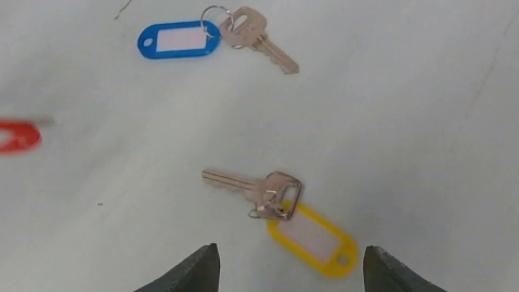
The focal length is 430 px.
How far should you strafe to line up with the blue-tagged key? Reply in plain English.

Maybe 6.4 centimetres left.

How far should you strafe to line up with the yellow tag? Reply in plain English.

Maybe 1.6 centimetres right.

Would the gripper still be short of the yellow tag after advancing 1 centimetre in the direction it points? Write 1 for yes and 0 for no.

1

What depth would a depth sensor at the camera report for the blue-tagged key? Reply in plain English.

The depth is 23.9 centimetres.

